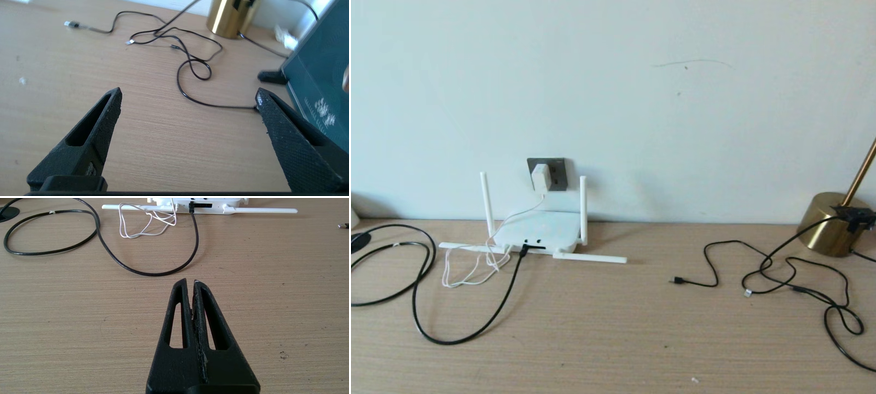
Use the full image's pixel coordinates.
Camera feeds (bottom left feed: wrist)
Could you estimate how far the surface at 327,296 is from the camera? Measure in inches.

13.1 inches or so.

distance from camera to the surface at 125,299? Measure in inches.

Its depth is about 13.1 inches.

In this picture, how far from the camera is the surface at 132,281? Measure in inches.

Close to 14.1 inches.

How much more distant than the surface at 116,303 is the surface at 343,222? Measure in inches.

That's about 5.7 inches.

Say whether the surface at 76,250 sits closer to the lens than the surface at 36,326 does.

No

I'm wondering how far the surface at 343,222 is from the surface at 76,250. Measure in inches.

Straight line: 23.5 inches.

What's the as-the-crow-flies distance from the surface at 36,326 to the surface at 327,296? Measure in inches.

Straight line: 18.0 inches.

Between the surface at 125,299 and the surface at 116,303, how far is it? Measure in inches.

Just about 0.6 inches.

